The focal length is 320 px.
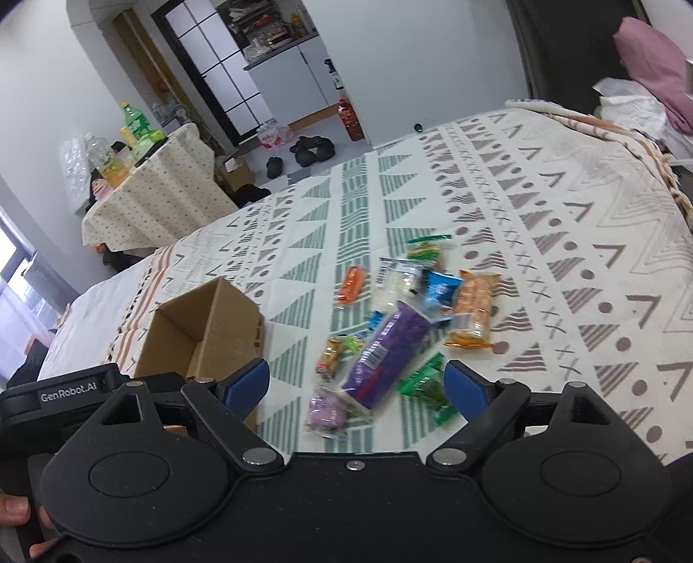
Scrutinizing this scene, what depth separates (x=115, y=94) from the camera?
3.997 ft

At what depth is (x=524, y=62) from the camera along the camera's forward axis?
3.816 ft

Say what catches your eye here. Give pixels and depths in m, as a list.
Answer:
- green packet (427, 388): 0.261 m
- orange cracker pack (474, 308): 0.301 m
- orange packet (352, 284): 0.409 m
- bedspread (563, 243): 0.321 m
- long purple pack (386, 355): 0.290 m
- covered table (160, 191): 0.887 m

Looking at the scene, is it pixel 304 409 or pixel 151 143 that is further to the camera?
pixel 151 143

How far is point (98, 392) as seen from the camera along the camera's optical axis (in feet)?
0.39

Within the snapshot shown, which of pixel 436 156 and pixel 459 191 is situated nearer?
pixel 459 191

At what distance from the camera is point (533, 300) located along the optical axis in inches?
11.79

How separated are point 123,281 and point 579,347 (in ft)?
3.84

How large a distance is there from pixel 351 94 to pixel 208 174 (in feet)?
2.81

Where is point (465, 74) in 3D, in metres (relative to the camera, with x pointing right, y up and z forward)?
(0.553, 1.040, 1.289)

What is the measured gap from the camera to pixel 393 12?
1086 mm

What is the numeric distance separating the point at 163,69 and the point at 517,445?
3.80 metres

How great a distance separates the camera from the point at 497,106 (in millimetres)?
1395

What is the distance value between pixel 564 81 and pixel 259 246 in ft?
2.37

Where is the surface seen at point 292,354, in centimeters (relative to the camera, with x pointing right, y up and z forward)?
(-7.7, -8.7, 39.0)

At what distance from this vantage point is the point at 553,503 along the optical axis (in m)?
0.04

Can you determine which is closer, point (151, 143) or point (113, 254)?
point (151, 143)

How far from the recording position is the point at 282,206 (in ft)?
2.27
